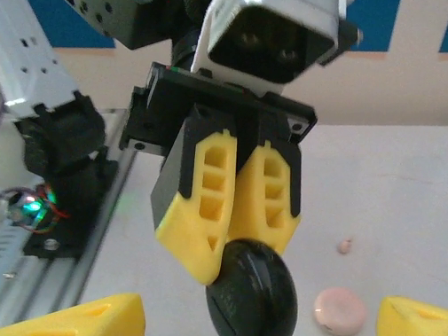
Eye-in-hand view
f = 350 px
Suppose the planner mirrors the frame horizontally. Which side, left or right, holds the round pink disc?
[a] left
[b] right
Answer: a
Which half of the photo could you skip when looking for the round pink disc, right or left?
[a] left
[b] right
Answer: a
